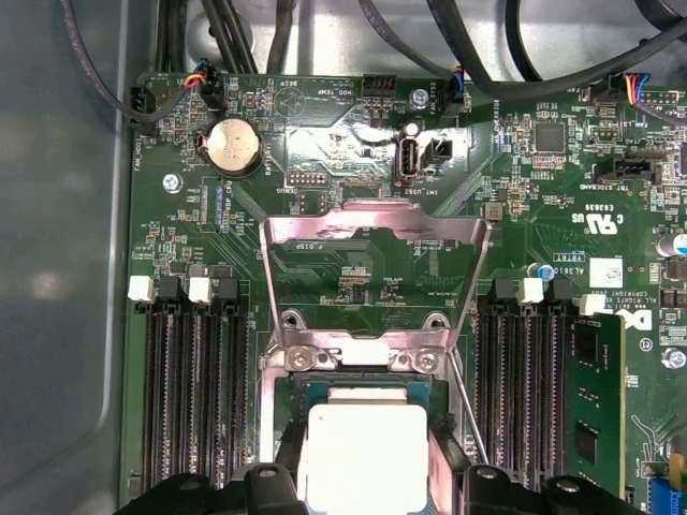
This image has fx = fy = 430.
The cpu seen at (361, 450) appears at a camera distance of 145 mm.
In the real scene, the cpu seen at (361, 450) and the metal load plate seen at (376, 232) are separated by 79 mm, point to point.
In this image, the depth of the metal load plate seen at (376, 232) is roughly 165 mm.
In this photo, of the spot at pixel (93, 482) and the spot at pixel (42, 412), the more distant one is the spot at pixel (93, 482).
